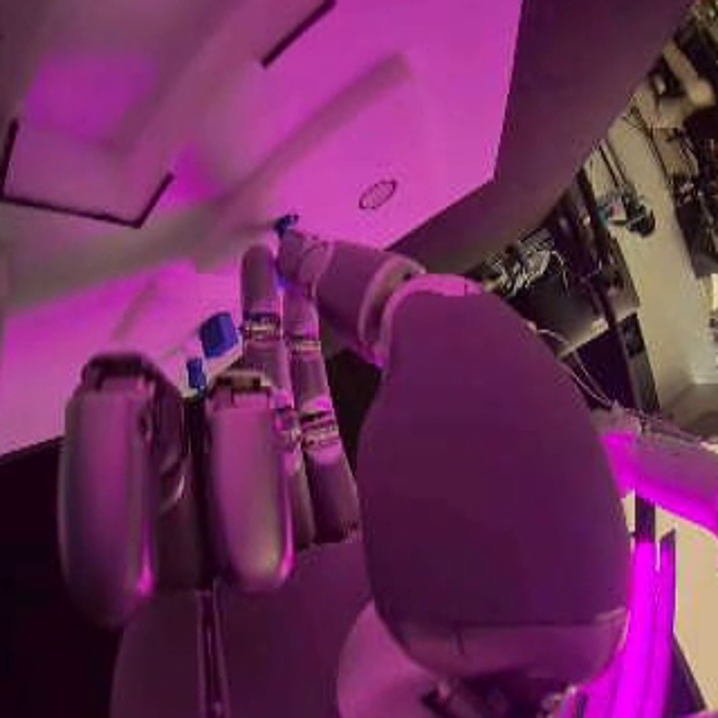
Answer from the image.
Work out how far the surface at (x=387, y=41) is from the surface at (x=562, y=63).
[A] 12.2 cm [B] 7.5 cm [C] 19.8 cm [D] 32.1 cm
A
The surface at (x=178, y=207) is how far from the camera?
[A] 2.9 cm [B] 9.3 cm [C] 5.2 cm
B
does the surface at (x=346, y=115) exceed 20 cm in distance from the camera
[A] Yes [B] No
B
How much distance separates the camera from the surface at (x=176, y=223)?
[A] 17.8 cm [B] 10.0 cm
B
